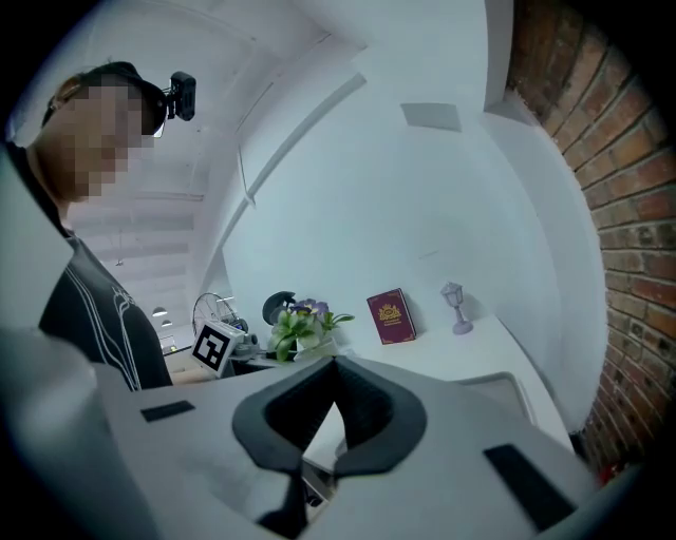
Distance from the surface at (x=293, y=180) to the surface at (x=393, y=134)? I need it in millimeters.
656 millimeters

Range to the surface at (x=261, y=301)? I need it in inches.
51.3 inches

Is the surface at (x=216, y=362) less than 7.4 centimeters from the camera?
No

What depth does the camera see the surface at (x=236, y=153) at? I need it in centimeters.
132.6 centimeters

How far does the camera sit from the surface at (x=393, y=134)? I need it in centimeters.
57.1 centimeters

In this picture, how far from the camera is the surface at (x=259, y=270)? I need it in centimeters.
126.0 centimeters

